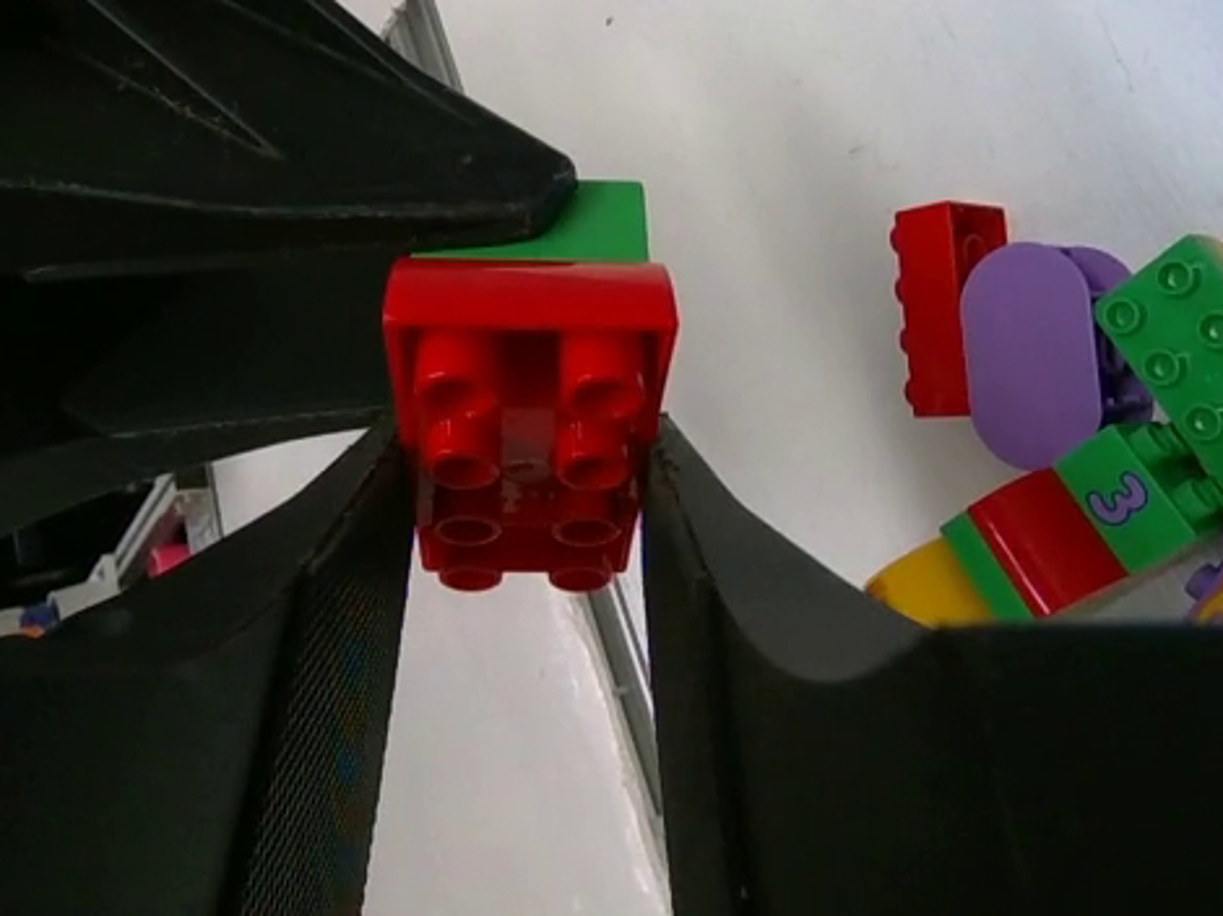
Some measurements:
<question>Would a robot be mistaken if it reported that the red lego @ <526, 368> appears right of the small green lego @ <1138, 485> in the camera image?</question>
<answer>yes</answer>
<question>Rebuilding this photo as paper cutout layers, should the red lego @ <526, 368> be placed in front of the small green lego @ <1138, 485>?</question>
<answer>yes</answer>
<question>Would rotating the camera to the left push the small green lego @ <1138, 485> further from the centre of view?</question>
<answer>yes</answer>
